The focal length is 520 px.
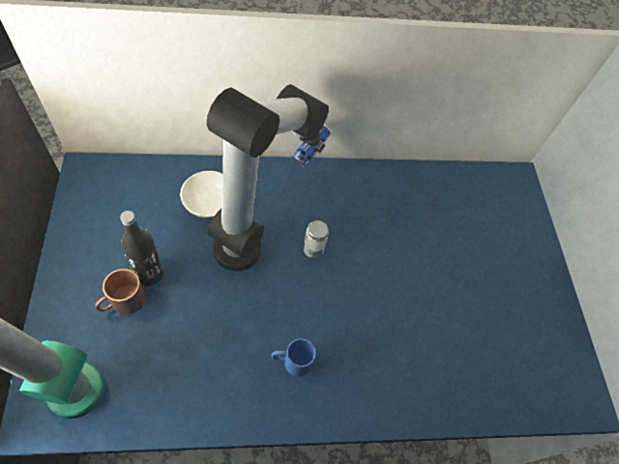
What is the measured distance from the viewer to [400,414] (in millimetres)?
1315

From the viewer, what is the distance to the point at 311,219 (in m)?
1.580

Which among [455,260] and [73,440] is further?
[455,260]

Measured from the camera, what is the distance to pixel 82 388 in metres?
1.197

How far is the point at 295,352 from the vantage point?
1364mm

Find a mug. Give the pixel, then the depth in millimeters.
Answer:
(120, 290), 1403 millimeters

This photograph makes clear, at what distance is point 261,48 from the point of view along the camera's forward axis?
1337mm

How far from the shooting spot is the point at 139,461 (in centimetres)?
195.8

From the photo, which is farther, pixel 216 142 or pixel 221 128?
pixel 216 142

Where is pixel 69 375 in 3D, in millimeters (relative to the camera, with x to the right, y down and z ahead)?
(-509, 304, 1097)

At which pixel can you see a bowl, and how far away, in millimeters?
[203,193], 1584 millimeters

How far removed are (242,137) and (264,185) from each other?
1.951ft

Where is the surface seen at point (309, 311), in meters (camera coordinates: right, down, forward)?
(-0.001, 0.220, 1.429)

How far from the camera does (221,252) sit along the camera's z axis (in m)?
1.455

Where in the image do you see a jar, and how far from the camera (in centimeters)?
(315, 239), 141.7 centimeters

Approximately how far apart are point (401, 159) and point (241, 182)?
767mm

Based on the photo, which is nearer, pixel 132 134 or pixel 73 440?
pixel 73 440

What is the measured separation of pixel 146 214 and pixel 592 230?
128.7 centimetres

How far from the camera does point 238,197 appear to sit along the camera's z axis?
1.223 m

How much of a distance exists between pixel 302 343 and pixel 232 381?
7.89 inches

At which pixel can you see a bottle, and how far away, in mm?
(140, 251), 1261 mm
